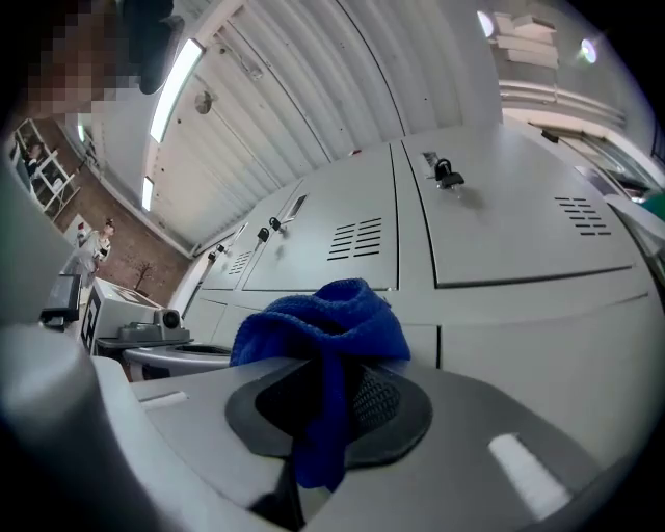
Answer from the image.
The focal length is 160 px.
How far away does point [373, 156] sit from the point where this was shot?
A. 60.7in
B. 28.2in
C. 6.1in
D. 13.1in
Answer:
D. 13.1in
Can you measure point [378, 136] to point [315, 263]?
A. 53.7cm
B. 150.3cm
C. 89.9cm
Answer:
B. 150.3cm
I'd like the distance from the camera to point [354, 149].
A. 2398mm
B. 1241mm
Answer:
B. 1241mm
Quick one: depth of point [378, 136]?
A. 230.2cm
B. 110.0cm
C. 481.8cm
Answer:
B. 110.0cm
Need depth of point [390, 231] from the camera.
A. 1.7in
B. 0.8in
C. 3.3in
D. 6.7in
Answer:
D. 6.7in
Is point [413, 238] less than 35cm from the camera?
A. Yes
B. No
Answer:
A. Yes
